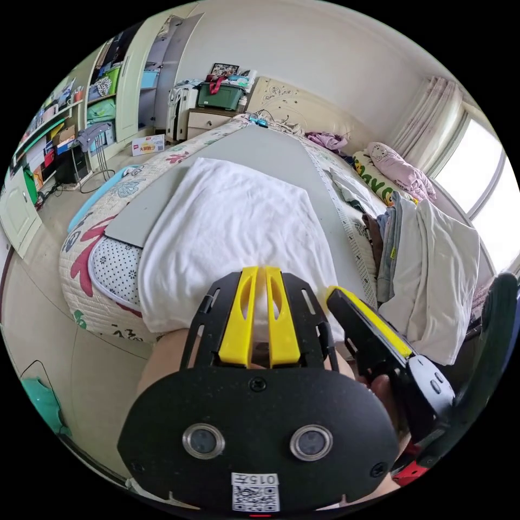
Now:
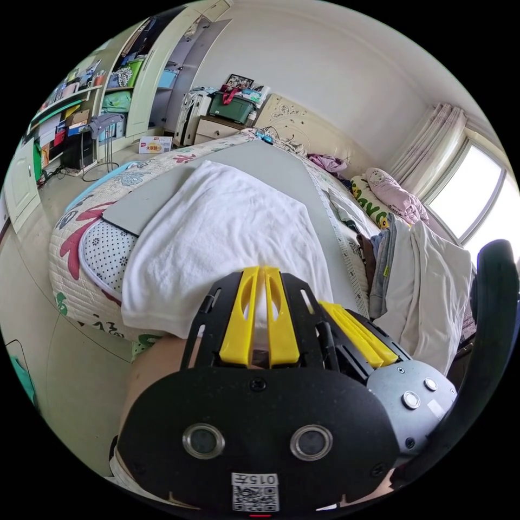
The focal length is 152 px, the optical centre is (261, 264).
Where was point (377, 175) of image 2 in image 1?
[379, 149]
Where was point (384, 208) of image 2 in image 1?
[389, 184]
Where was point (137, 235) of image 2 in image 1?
[142, 247]
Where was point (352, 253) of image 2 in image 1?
[358, 235]
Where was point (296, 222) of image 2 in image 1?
[297, 210]
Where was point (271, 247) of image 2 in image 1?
[271, 242]
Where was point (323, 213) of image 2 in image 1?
[326, 195]
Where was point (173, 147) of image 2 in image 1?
[167, 144]
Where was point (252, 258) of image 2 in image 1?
[252, 257]
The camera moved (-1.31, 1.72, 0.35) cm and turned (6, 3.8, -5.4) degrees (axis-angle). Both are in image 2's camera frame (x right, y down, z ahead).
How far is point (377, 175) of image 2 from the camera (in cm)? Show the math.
Match in image 1: (379, 149)
Lens distortion: too large to triangulate
Depth ≈ 126.2 cm
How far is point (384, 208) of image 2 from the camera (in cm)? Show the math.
Match in image 1: (389, 184)
Lens distortion: too large to triangulate
Depth ≈ 111.4 cm
